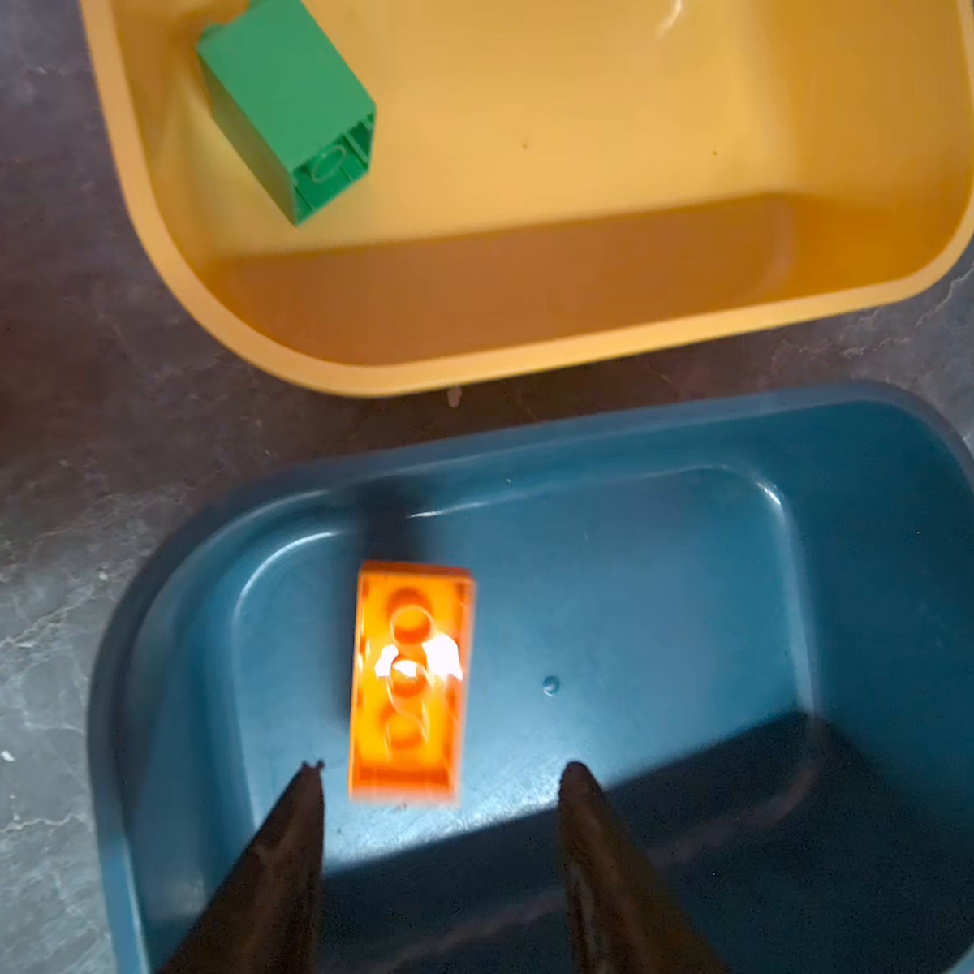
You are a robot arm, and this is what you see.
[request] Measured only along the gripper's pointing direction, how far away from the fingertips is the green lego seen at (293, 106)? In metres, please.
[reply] 0.113 metres
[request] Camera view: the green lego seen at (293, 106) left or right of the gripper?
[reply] left
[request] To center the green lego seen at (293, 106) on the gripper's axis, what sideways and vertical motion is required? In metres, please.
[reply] 0.040 metres to the left; 0.107 metres up
